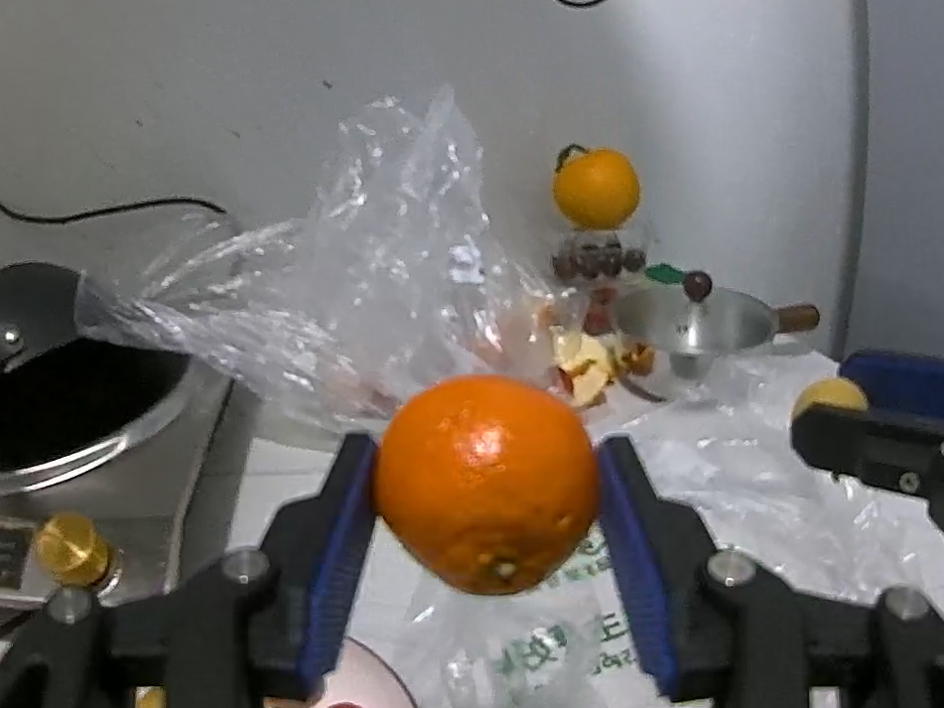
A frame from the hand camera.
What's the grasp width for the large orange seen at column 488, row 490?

Probably around 4.1 centimeters.

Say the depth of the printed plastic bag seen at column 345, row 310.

41.4 centimeters, roughly.

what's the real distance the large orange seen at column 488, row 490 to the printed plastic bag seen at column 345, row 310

I get 33.1 centimeters.

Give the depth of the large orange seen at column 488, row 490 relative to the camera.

About 9.8 centimeters.

